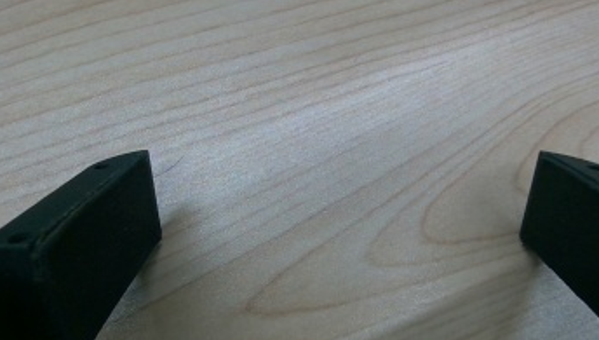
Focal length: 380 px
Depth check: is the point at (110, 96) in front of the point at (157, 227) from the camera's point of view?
Nope.
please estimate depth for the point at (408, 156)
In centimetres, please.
11
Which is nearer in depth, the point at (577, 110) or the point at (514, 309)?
point at (514, 309)
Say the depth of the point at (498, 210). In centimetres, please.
10
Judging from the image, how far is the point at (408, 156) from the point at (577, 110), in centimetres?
6
